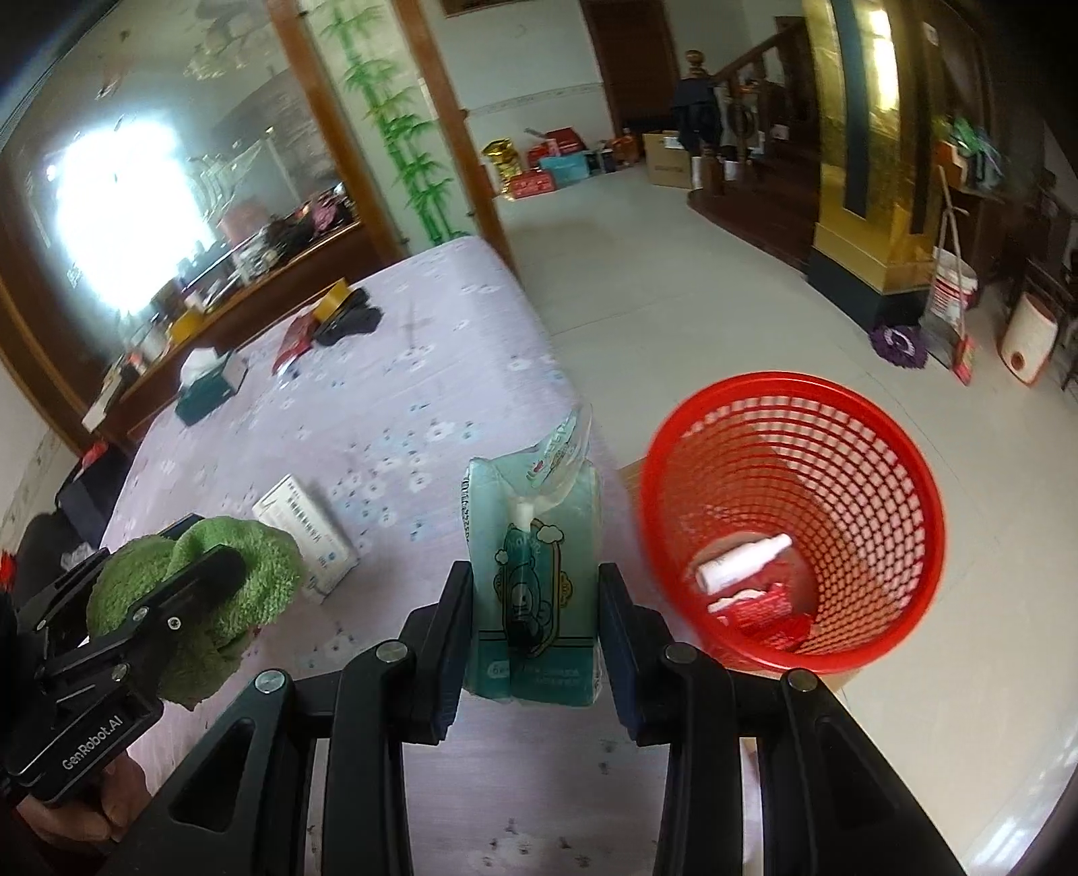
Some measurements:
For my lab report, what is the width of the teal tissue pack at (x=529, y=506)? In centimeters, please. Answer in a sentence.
The estimated width of the teal tissue pack at (x=529, y=506) is 3.4 centimeters.
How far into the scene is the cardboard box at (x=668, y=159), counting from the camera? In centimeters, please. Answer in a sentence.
Along the camera's viewing axis, the cardboard box at (x=668, y=159) is 251.7 centimeters out.
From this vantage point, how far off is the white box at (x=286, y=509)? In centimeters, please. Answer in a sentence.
Measured from the camera, the white box at (x=286, y=509) is 30.4 centimeters away.
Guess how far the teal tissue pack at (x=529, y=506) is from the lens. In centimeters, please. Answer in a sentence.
The range from the camera to the teal tissue pack at (x=529, y=506) is 11.1 centimeters.
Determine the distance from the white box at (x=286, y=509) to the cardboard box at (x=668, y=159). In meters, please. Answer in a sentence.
A straight line from the white box at (x=286, y=509) to the cardboard box at (x=668, y=159) would be 3.582 meters long.
